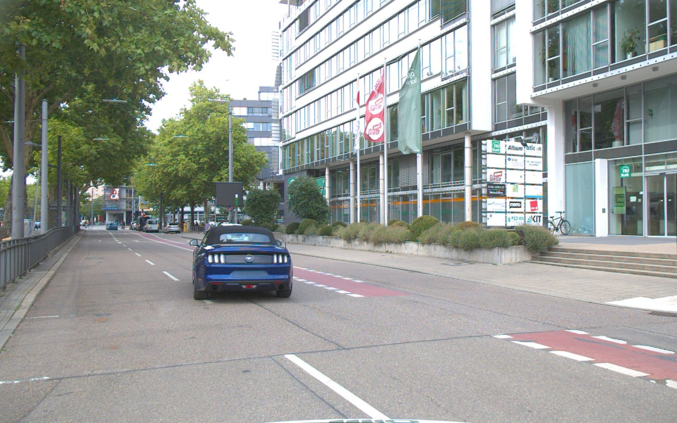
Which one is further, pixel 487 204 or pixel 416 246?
pixel 416 246

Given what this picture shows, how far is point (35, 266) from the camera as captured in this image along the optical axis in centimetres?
1743

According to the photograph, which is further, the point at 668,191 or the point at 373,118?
the point at 373,118

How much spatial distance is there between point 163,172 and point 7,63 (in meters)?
69.8

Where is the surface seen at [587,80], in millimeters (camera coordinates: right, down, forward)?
(10929, -5428, 25495)

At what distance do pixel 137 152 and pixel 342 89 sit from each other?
23232 mm

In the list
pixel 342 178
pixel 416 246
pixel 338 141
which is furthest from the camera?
pixel 342 178

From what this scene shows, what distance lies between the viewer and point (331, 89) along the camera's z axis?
53012mm

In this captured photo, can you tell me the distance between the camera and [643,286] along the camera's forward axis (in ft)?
43.8

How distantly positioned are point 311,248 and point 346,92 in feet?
67.1

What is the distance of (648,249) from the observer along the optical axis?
57.4ft

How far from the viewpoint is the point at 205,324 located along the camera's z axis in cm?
854

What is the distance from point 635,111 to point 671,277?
45.8 feet

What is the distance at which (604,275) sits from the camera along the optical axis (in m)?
15.6

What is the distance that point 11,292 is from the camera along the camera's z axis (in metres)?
11.8

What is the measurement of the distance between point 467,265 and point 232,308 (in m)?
10.9

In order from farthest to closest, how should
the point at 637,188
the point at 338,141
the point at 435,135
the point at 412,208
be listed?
1. the point at 338,141
2. the point at 412,208
3. the point at 435,135
4. the point at 637,188

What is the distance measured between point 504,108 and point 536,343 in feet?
98.4

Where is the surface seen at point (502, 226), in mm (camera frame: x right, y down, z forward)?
(5776, 657, 20748)

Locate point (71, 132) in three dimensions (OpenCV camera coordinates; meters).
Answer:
(-23.67, -6.23, 49.40)

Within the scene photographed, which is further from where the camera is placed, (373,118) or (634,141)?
(373,118)

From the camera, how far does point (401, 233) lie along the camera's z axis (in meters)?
25.3

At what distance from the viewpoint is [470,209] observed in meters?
34.8
